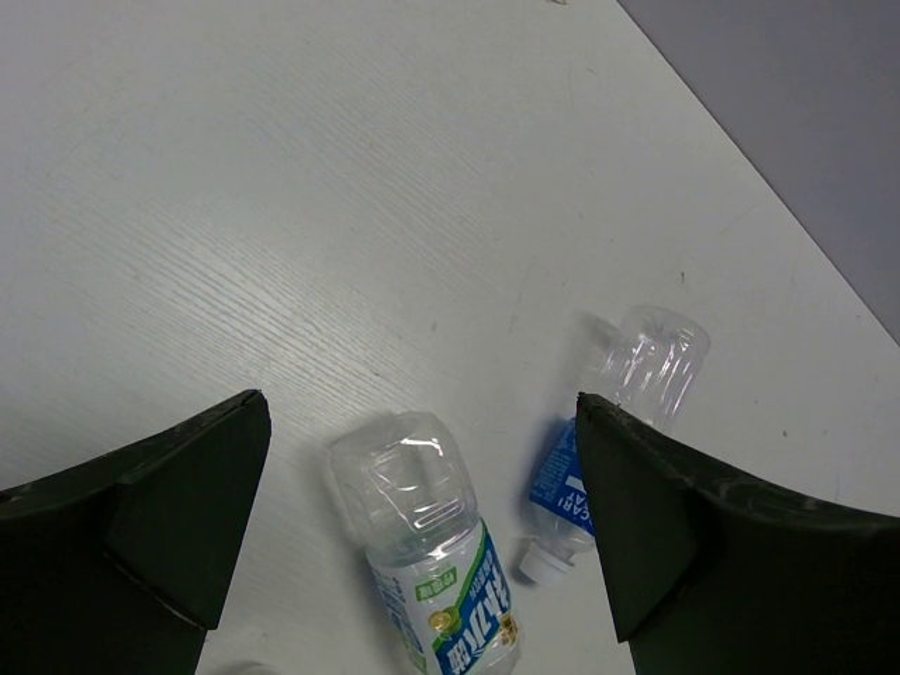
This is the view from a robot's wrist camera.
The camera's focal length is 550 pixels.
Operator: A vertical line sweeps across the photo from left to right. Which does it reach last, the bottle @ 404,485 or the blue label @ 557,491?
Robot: the blue label
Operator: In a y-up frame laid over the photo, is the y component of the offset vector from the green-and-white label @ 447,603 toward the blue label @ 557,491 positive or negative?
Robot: positive
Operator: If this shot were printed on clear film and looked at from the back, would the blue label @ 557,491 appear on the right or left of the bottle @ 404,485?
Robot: left
